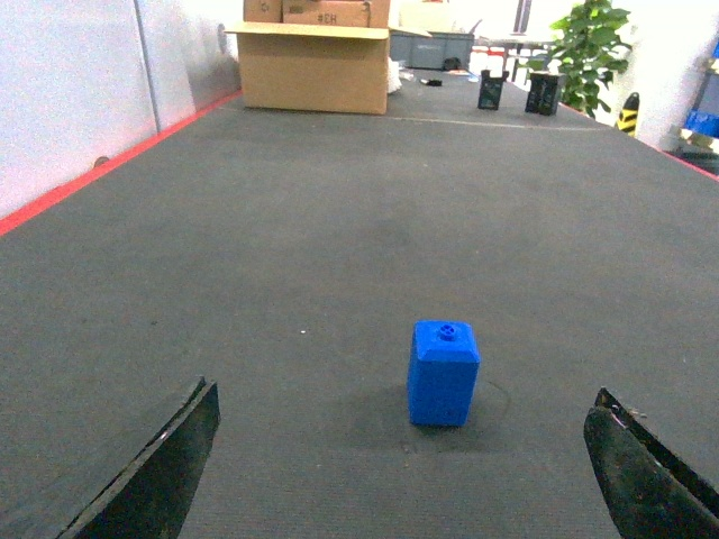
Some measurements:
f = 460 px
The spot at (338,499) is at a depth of 30 centimetres.
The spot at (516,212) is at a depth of 77 centimetres.
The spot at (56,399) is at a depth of 37 centimetres.
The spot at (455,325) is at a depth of 35 centimetres.
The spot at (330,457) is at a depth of 33 centimetres.
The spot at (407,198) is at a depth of 81 centimetres.
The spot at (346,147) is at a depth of 108 centimetres.
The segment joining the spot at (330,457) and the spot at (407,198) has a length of 56 centimetres.
